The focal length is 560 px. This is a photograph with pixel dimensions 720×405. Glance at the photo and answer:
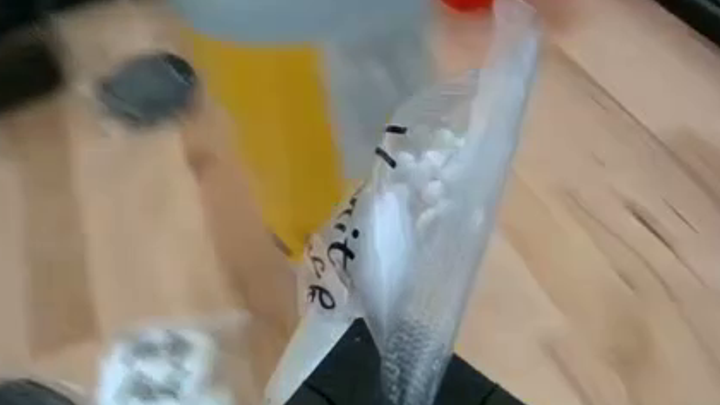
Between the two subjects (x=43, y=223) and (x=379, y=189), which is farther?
(x=43, y=223)

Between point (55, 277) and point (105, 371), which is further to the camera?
point (55, 277)

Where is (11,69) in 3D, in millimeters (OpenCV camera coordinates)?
(-301, -114, 469)

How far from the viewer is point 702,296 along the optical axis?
0.32 m

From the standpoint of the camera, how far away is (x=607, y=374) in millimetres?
296

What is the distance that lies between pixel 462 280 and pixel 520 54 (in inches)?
1.80

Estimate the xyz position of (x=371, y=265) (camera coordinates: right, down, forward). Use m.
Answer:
(0.002, 0.012, 0.106)

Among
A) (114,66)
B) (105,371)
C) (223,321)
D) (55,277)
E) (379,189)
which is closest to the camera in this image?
(379,189)

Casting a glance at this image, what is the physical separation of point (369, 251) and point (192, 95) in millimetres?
404

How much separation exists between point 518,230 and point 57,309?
1.012 ft

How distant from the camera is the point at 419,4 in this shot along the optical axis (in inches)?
8.55

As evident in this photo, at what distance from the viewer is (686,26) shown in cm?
45.8

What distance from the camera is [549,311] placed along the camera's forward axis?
1.057 feet

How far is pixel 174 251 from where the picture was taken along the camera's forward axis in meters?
0.38

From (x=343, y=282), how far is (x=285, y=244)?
0.21 m

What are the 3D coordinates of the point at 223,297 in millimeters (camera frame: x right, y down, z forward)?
(-88, 61, 350)

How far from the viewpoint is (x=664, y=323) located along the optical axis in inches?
12.24

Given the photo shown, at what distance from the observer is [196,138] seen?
44.5cm

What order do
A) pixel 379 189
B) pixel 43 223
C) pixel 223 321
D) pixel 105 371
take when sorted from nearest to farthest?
pixel 379 189 < pixel 105 371 < pixel 223 321 < pixel 43 223

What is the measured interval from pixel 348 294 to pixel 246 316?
24.4 centimetres

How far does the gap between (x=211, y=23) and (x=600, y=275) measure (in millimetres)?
260

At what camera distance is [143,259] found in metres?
0.38
